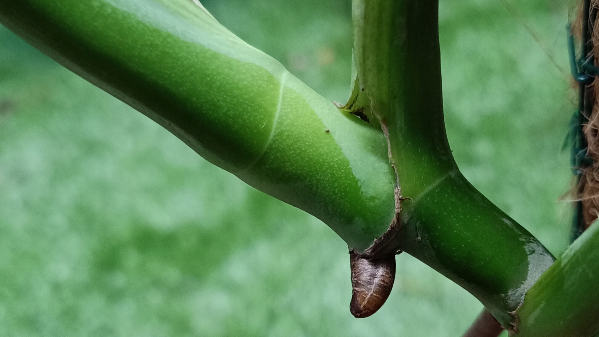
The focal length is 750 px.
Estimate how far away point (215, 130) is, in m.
0.159
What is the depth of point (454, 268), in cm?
17.4
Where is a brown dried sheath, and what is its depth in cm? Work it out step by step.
Position in the image: (370, 283)
Endpoints: (361, 317), (377, 258)
Apparent size = √((377 − 361)² + (317 − 258)²) = 61 px
Physical size ≈ 1.4 cm
Distance = focal length × physical size ÷ apparent size = 750 × 1.4 ÷ 61 = 17.2 cm
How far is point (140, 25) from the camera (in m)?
0.150
